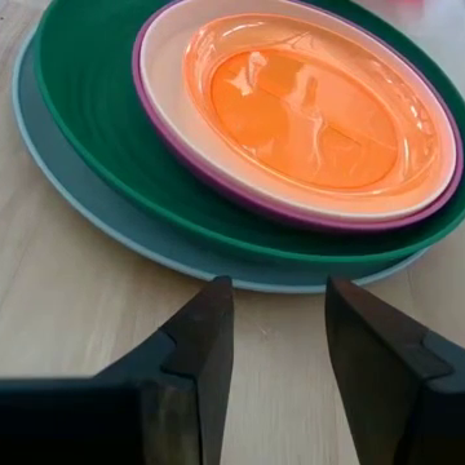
Operator: Quick check: is the translucent orange plate at pixel 306,114 to the right of the end effector? (yes/no)
Robot: yes
Operator: In this shot, which object is closer to the gripper's fingertips, the light blue plate at pixel 149,237 or the dark green plate at pixel 88,30?
Robot: the light blue plate
Operator: Which direction on screen, down or up, brings the dark green plate at pixel 88,30 to the translucent orange plate at pixel 306,114?
Robot: down
